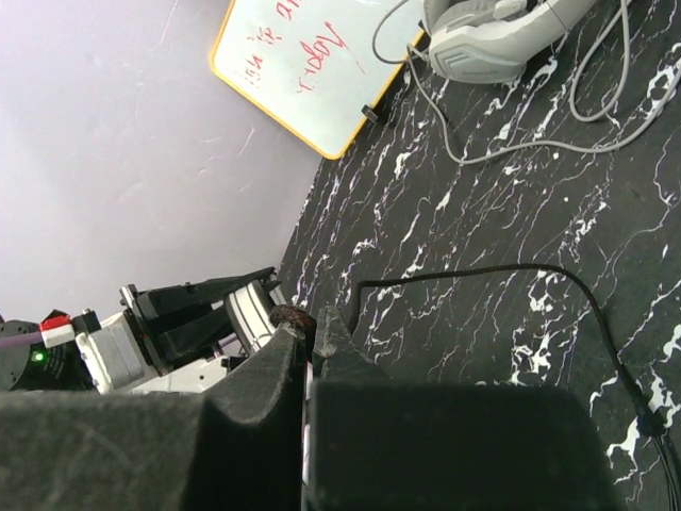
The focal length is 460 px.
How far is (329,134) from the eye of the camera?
2.563ft

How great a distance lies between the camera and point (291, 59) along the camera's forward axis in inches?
29.02

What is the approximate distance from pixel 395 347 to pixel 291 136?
0.484 metres

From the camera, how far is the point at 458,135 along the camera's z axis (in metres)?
0.583

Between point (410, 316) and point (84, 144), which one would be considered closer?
point (410, 316)

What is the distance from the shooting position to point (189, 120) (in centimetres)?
82.0

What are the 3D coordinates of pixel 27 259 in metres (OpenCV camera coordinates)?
(-0.572, 0.007, 0.833)

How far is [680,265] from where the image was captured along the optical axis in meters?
0.343

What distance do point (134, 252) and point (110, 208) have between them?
0.102 m

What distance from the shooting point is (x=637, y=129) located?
0.389 meters

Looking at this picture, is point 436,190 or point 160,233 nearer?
point 436,190

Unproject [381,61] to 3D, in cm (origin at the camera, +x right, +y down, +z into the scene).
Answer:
(6.1, -29.1, 69.4)

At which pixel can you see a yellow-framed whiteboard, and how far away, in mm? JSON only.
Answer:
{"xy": [314, 64], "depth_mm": 730}

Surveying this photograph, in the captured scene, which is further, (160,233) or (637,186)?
(160,233)

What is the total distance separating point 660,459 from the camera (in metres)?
0.330

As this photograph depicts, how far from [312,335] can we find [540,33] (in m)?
0.443

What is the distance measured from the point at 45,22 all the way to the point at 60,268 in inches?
16.65

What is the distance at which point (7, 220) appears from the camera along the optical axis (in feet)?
2.593
